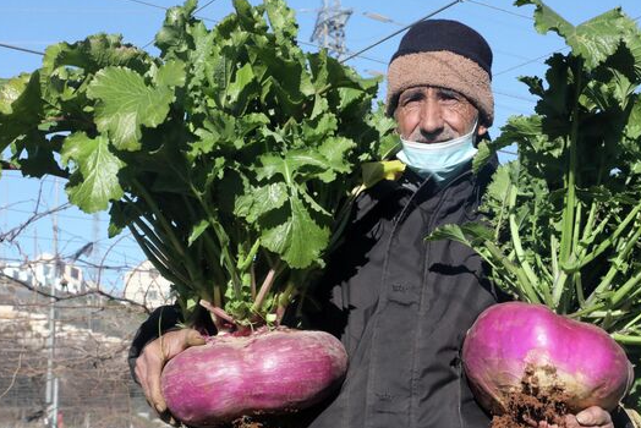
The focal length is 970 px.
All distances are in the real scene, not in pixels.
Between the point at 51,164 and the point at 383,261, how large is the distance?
100 centimetres

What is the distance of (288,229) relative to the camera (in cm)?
258

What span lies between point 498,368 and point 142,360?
1052 mm

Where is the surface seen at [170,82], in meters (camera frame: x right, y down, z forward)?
(-0.37, -0.33, 2.43)

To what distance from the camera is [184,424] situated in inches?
113

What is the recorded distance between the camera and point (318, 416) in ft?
8.72

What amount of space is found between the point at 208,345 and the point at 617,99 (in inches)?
51.1

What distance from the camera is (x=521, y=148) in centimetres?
268

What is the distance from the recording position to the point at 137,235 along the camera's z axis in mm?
2858

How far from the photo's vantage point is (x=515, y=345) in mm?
2430

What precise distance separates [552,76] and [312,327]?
0.99 m

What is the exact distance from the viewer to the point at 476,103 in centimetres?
324

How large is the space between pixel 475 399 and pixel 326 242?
0.59 m

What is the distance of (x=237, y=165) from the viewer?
2.59 metres

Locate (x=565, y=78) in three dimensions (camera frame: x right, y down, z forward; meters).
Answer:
(0.64, -0.35, 2.51)

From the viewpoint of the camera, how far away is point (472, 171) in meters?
2.79

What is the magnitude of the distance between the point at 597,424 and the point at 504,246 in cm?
56

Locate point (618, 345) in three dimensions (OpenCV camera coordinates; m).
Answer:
(0.78, 0.35, 2.51)
